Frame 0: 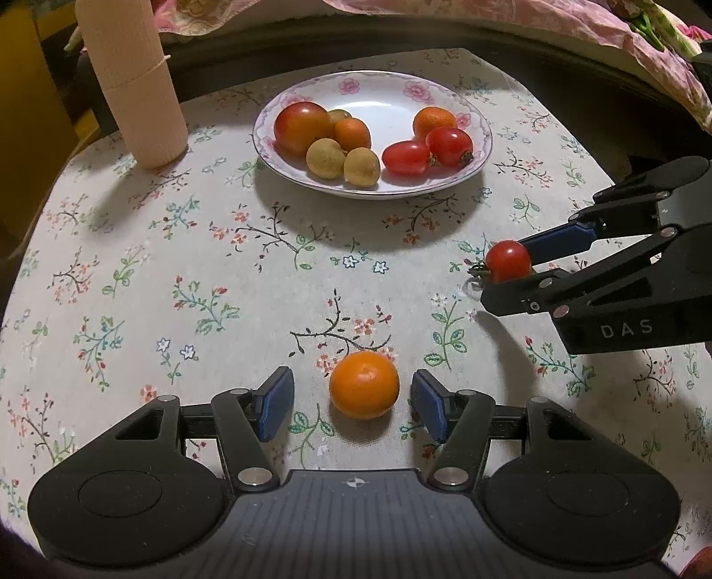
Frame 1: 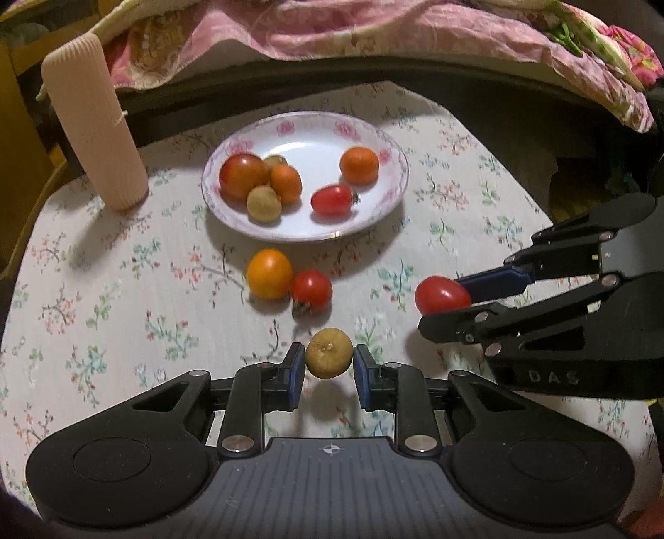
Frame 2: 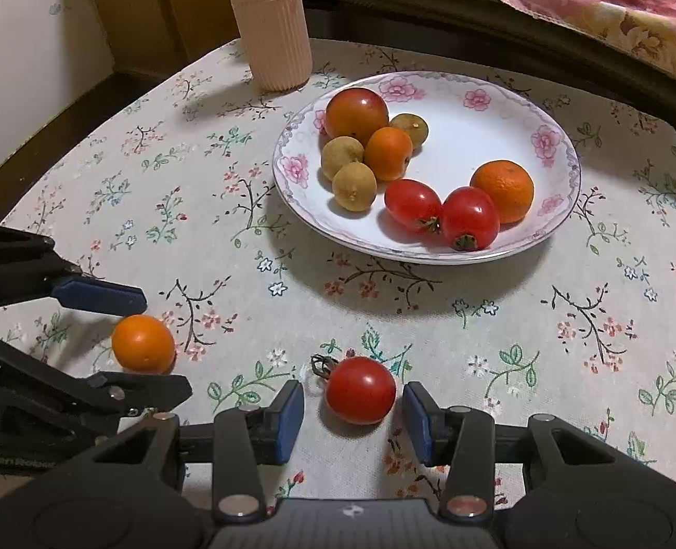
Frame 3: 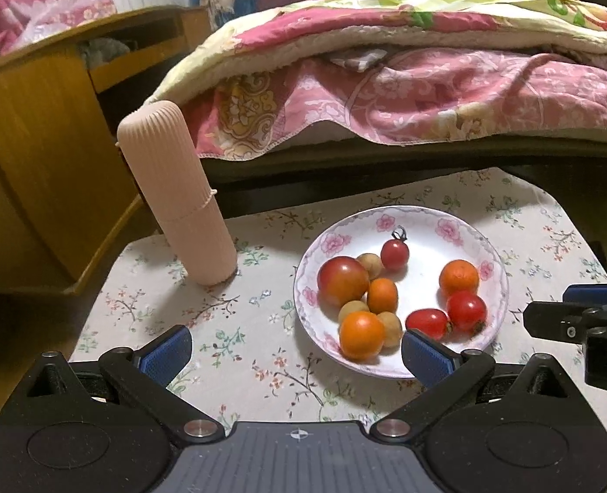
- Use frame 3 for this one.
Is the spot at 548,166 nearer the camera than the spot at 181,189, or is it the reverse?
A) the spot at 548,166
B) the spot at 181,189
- B) the spot at 181,189
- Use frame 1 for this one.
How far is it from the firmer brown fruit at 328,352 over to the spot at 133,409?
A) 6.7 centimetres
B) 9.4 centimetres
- B) 9.4 centimetres
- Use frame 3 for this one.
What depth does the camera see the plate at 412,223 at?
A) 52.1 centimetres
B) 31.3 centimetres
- B) 31.3 centimetres
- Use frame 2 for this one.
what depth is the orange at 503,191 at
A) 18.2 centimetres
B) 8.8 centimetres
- A) 18.2 centimetres
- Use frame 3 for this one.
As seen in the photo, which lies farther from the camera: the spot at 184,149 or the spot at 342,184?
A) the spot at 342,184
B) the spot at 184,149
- A) the spot at 342,184
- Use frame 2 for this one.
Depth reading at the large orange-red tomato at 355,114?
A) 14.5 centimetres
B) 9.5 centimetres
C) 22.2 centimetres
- C) 22.2 centimetres
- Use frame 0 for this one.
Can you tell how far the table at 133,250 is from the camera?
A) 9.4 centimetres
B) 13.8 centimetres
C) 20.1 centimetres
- C) 20.1 centimetres
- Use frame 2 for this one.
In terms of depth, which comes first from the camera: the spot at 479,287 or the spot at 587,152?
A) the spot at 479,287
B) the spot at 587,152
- A) the spot at 479,287
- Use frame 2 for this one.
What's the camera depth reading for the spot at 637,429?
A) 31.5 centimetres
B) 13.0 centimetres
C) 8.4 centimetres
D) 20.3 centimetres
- B) 13.0 centimetres
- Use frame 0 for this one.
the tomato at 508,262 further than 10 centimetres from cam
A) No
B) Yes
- B) Yes
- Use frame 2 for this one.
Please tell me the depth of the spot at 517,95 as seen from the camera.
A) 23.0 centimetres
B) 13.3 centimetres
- A) 23.0 centimetres
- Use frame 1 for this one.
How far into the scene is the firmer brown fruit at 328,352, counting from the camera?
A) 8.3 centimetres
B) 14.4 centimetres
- B) 14.4 centimetres
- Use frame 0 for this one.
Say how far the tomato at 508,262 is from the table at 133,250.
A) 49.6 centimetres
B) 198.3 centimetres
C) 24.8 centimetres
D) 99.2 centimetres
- C) 24.8 centimetres
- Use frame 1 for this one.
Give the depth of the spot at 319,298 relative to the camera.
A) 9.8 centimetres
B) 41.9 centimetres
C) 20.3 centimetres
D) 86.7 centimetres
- C) 20.3 centimetres
